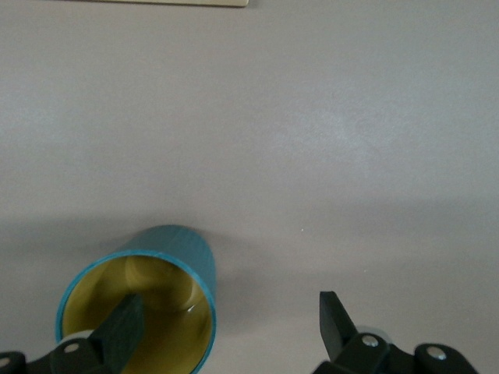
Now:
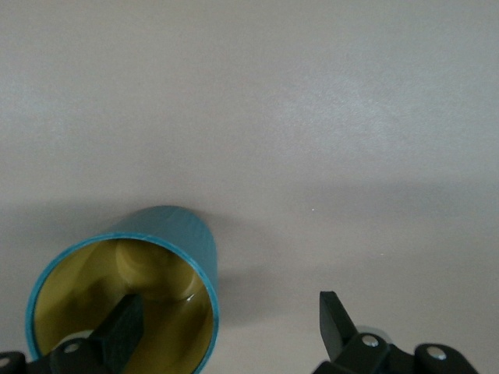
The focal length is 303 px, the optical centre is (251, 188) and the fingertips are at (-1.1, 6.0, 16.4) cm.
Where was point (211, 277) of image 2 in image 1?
[211, 288]
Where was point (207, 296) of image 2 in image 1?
[207, 305]
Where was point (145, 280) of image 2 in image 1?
[151, 292]
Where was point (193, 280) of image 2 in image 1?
[194, 292]
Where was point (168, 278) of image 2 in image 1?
[171, 290]
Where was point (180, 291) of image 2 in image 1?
[182, 302]
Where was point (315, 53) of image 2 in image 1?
[304, 92]
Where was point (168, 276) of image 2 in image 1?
[172, 288]
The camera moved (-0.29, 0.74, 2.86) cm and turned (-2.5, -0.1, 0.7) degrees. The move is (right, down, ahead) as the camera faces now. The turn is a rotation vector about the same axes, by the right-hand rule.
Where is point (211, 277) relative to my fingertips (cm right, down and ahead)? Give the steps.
In image 1: (211, 288)
Lens distortion: small
With the camera's turn undone = (211, 288) rotated by (2.5, 0.1, -0.7) degrees = (213, 274)
Parallax in y = 274 - 277 = -3 px, too small to triangulate
Depth ≈ 15.3 cm
Right of the camera = (x - centre x) × depth / focal length = (211 - 251) × 15.3 / 303 = -2.0 cm
Down from the camera = (y - centre y) × depth / focal length = (277 - 188) × 15.3 / 303 = 4.5 cm
From the fingertips = (right, down, depth) - fingertips = (-2.0, 4.5, 15.3) - (-1.1, 6.0, 16.4) = (-0.9, -1.5, -1.1) cm
Between the fingers? maybe
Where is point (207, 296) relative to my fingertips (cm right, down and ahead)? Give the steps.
In image 1: (207, 305)
Lens distortion: small
With the camera's turn undone = (207, 305) rotated by (2.5, 0.1, -0.7) degrees = (210, 291)
Parallax in y = 291 - 296 = -5 px, too small to triangulate
Depth ≈ 20.9 cm
Right of the camera = (x - centre x) × depth / focal length = (207 - 251) × 20.9 / 303 = -3.0 cm
Down from the camera = (y - centre y) × depth / focal length = (296 - 188) × 20.9 / 303 = 7.4 cm
From the fingertips = (right, down, depth) - fingertips = (-3.0, 7.4, 20.9) - (-1.1, 6.0, 16.4) = (-1.9, 1.4, 4.5) cm
Between the fingers? no
